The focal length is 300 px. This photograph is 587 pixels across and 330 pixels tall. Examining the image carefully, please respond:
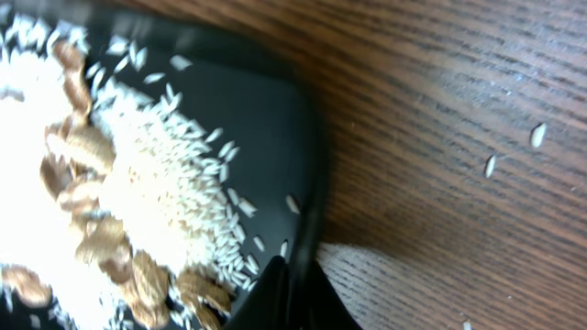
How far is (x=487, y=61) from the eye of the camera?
8.0cm

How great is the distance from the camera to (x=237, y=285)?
0.118m

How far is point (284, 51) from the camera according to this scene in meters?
0.096

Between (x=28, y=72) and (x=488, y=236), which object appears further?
(x=28, y=72)

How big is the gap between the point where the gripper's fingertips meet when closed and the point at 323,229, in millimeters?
19

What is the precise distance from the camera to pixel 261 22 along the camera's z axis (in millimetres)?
95

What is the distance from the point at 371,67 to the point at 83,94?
0.365 ft

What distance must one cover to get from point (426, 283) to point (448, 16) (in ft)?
0.273

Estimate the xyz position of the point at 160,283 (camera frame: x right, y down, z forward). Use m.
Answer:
(-0.057, 0.050, 0.126)

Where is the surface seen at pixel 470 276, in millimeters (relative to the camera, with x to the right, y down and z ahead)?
(57, 36, 96)

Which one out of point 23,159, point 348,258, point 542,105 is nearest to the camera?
point 542,105

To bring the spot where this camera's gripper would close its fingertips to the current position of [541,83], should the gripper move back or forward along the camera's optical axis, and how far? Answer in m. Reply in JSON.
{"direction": "back", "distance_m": 0.018}

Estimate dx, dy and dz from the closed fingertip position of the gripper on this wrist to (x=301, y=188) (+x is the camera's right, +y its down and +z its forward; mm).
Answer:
(3, -26, 9)

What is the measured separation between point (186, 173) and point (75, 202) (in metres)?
0.059

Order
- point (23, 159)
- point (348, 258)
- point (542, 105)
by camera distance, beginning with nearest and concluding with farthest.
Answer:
point (542, 105) < point (348, 258) < point (23, 159)

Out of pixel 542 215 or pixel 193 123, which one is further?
pixel 193 123

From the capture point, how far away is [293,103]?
9.8 centimetres

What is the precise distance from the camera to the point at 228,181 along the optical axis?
110 millimetres

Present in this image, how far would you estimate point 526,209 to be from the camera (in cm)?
8.6

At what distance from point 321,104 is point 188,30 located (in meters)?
0.054

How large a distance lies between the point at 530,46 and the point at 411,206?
0.176 ft

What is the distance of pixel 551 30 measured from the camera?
2.93 inches

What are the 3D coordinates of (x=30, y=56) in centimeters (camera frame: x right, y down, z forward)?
(-10.7, -4.5, 12.0)

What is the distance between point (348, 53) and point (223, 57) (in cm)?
4.2

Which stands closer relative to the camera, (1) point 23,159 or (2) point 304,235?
(2) point 304,235

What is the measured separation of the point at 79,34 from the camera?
0.373 feet

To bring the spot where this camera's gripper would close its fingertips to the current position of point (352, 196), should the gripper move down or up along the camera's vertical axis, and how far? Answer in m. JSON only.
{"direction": "up", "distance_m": 0.023}
